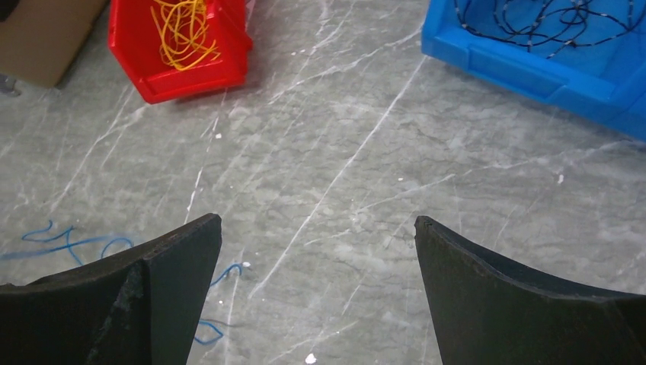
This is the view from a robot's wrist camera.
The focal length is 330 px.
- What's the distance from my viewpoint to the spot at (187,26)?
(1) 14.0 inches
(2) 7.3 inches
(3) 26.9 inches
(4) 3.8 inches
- (1) 14.0 inches
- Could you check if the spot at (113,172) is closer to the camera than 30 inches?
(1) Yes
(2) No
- (1) Yes
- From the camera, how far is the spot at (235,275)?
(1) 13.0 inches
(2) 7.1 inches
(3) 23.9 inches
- (1) 13.0 inches
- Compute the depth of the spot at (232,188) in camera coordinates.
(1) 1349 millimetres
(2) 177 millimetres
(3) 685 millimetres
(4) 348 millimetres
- (4) 348 millimetres
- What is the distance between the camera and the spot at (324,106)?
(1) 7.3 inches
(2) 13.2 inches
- (2) 13.2 inches
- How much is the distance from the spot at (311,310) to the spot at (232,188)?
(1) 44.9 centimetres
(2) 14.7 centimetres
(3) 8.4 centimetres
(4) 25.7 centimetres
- (2) 14.7 centimetres
